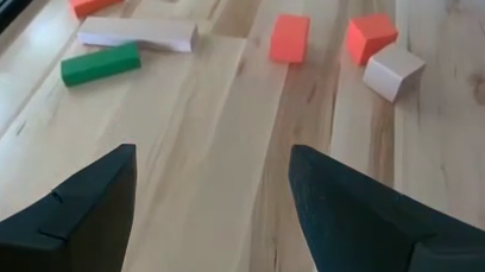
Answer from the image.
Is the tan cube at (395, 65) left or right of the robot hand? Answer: Right
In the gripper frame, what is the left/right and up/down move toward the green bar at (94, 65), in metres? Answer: Left 0.097 m / down 0.040 m
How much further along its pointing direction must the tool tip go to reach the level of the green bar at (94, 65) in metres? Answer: 0.254 m
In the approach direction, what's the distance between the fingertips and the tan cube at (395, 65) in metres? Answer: 0.189 m
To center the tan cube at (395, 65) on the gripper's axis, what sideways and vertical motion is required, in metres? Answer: Right 0.150 m / down 0.022 m
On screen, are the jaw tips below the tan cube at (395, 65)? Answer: Yes
